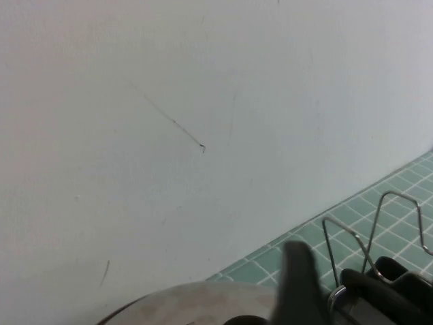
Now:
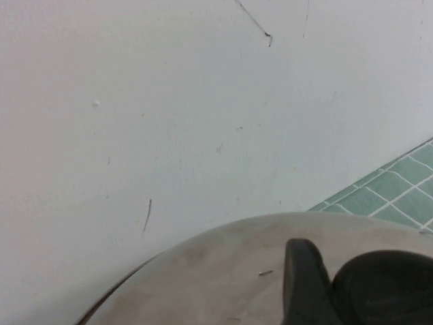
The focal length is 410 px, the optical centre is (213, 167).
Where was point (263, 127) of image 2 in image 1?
[197, 205]
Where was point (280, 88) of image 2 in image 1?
[210, 178]
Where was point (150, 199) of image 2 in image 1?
[108, 261]
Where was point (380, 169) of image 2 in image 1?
[289, 232]
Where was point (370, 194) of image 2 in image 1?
[279, 253]
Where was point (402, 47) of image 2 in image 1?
[302, 145]
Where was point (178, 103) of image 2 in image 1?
[135, 193]
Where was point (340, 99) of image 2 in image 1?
[255, 183]
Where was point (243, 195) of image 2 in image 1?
[179, 255]
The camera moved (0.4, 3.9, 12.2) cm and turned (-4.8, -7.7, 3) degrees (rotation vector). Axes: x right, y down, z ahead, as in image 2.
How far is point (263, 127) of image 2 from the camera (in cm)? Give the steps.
In image 1: (197, 205)
Lens distortion: small
With the camera's turn undone = (197, 205) rotated by (4.8, 7.7, -3) degrees = (253, 170)
Disparity in y = 170 − 127 = 43 px
Pixels from centre = 170 − 167 = 3 px
Depth = (focal length × move down − pixels from centre × move ahead) / disparity = (410 × 3.9 − 3 × 12.2) / 43 = (1599 − 36.6) / 43 = 1562.4 / 43 = 36.3 cm
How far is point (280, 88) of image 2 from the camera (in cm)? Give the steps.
In image 1: (210, 178)
Lens distortion: small
With the camera's turn undone = (210, 178) rotated by (4.8, 7.7, -3) degrees = (265, 142)
Disparity in y = 142 − 88 = 54 px
Pixels from centre = 142 − 167 = -25 px
Depth = (focal length × move down − pixels from centre × move ahead) / disparity = (410 × 3.9 − (-25) × 12.2) / 54 = (1599 − (-305)) / 54 = 1904 / 54 = 35.3 cm
